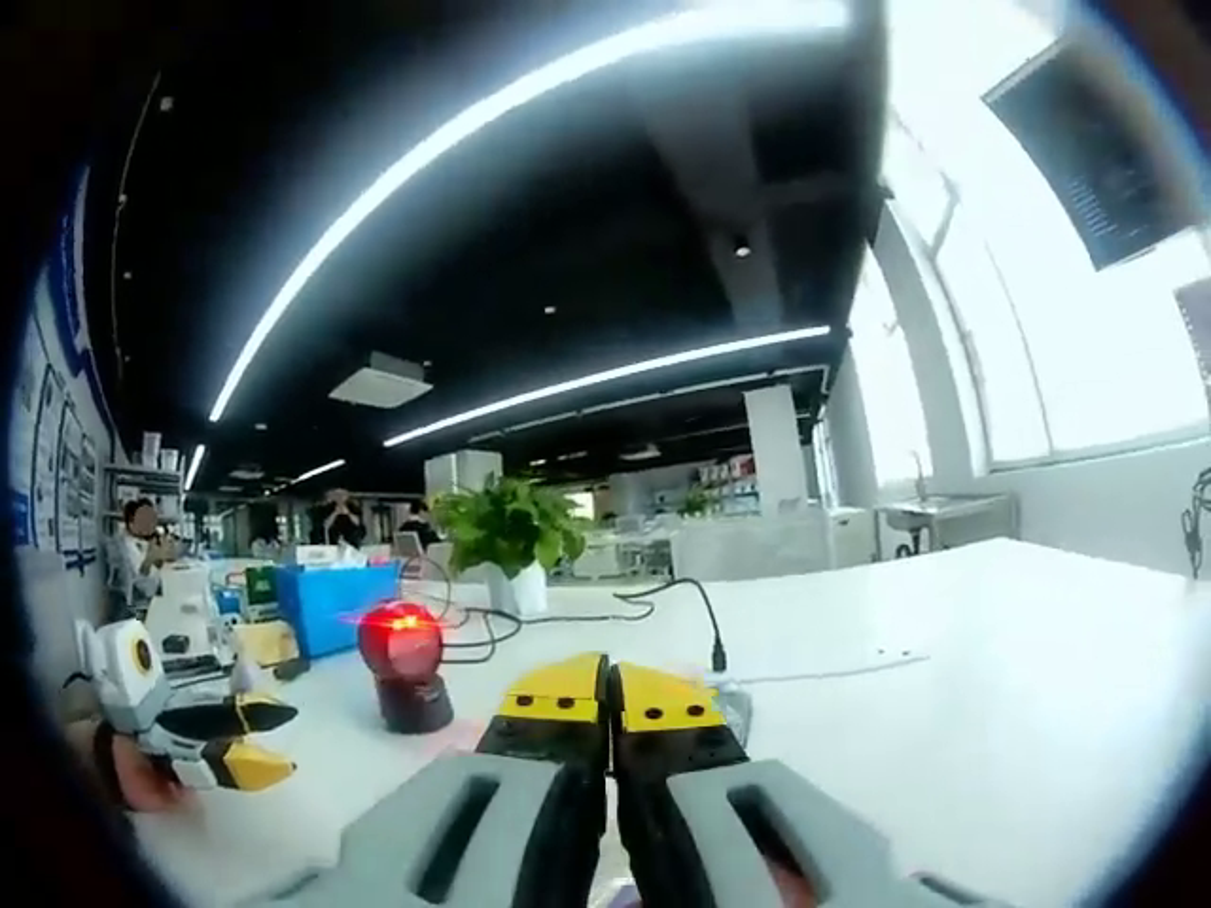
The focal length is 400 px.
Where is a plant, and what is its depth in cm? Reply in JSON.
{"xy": [500, 532], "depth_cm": 80.7}
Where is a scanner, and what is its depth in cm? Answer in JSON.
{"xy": [400, 646], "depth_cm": 31.5}
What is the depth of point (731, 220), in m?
2.292
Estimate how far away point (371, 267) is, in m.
2.148
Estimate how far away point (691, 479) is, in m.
5.627
